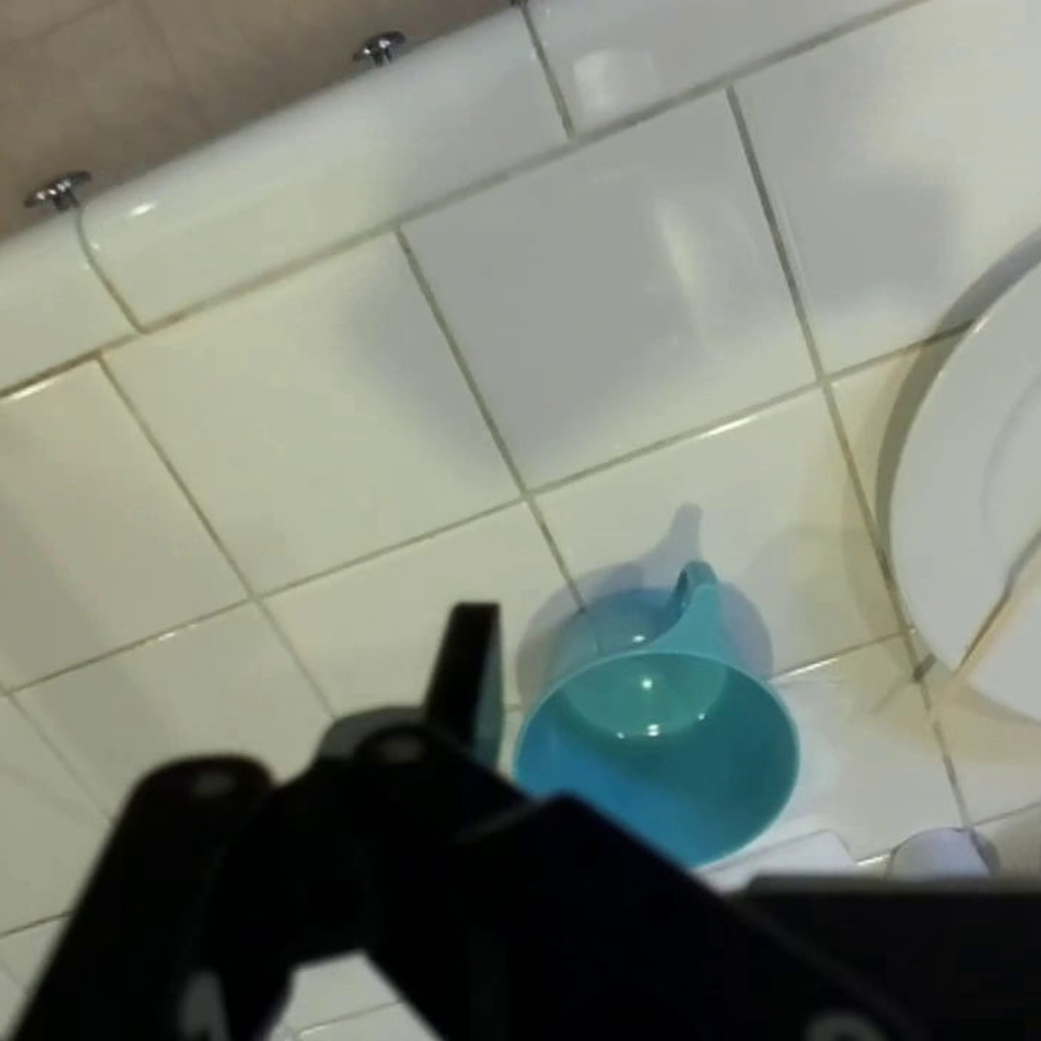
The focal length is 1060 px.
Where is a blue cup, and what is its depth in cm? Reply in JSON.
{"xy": [660, 735], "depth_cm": 42.6}
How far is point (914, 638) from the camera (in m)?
0.418
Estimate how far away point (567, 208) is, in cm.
33.8
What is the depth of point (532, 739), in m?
0.378
